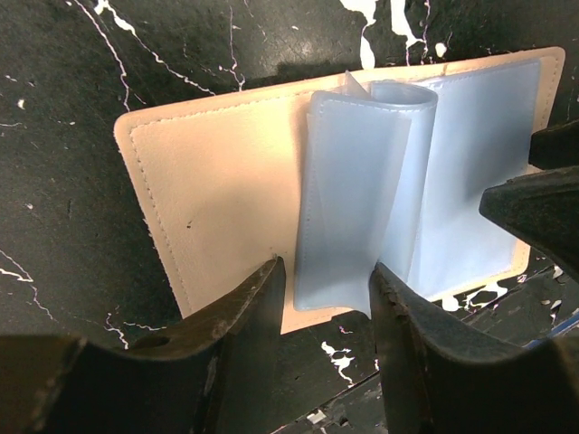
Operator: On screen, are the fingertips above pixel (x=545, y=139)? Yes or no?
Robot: No.
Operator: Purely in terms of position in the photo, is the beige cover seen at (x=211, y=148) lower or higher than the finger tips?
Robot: In the photo, the beige cover seen at (x=211, y=148) appears higher than the finger tips.
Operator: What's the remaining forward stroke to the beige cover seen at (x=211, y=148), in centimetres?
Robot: The beige cover seen at (x=211, y=148): 1 centimetre.
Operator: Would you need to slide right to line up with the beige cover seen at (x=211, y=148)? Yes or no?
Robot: No.
